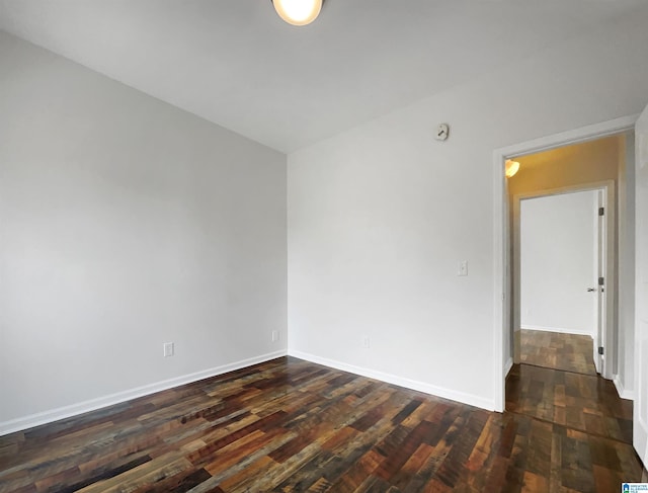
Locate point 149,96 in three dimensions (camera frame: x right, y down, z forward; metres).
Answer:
(-1.63, -1.40, 2.83)

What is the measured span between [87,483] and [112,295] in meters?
1.38

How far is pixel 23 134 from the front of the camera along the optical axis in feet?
7.22

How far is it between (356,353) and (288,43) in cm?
292

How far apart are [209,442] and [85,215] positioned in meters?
1.99

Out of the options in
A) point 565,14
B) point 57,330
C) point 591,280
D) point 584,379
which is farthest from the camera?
point 591,280

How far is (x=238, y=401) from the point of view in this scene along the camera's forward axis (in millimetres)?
2633

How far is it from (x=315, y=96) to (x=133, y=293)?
2425mm

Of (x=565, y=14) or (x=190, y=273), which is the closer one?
(x=565, y=14)

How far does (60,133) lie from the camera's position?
2.36 metres

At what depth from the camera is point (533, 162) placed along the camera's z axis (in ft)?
11.3

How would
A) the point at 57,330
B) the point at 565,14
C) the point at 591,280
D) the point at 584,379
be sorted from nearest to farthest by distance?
the point at 565,14, the point at 57,330, the point at 584,379, the point at 591,280

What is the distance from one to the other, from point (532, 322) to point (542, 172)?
343 cm

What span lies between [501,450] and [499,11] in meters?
2.72

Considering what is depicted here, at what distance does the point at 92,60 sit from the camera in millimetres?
2383

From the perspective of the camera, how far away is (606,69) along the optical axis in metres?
1.99

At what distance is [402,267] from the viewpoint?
296 centimetres

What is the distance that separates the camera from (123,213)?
8.69 feet

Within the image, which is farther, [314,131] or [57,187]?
[314,131]

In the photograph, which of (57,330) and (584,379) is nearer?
(57,330)

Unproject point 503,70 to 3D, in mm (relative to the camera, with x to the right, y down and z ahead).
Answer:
(1411, -1383, 2379)

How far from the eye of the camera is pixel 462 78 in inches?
99.2

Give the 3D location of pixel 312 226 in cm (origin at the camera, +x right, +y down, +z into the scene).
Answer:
(-15, -25, 381)
